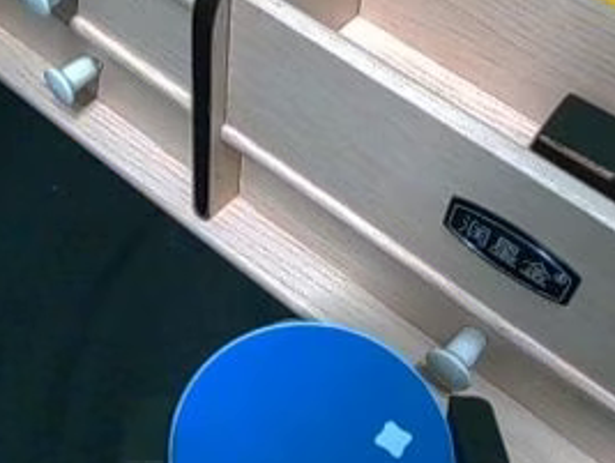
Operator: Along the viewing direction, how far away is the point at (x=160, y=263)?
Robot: roughly 25.5cm
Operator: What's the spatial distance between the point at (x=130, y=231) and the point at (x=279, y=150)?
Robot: roughly 6.3cm
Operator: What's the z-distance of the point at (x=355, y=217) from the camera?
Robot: roughly 21.6cm
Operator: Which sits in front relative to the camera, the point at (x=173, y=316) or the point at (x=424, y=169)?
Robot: the point at (x=424, y=169)
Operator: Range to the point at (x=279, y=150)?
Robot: roughly 22.0cm
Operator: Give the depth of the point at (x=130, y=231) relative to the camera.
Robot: roughly 26.0cm
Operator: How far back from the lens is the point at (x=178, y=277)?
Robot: roughly 25.3cm
